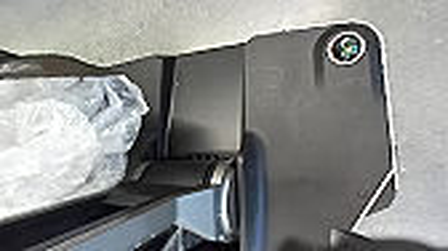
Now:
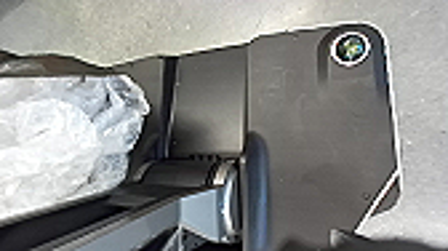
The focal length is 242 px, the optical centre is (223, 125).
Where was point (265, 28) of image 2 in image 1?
[284, 28]
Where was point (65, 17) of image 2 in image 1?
out of view
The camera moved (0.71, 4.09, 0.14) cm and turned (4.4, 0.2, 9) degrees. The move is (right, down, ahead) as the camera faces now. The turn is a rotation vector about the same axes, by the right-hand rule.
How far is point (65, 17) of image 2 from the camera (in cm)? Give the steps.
Same point in image 1: out of view, so can't triangulate
Depth by eye ≈ 101.8 cm
